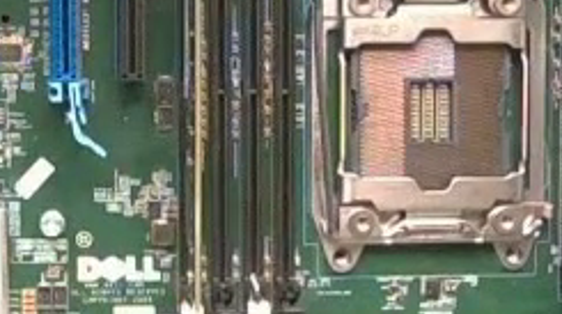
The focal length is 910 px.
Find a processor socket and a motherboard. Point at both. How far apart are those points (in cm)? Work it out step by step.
Processor socket: at (432, 120), depth ≈ 29.4 cm
Motherboard: at (203, 35), depth ≈ 29.2 cm
Difference in the image plane ≈ 8.0 cm
Depth difference = 29.4 − 29.2 = 0.2 cm
Distance = √(difference in the image plane² + depth difference²) = √(8.0² + 0.2²) = 8.0 cm
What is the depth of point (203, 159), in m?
0.29
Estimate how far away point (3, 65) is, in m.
0.29
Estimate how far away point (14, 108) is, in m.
0.29
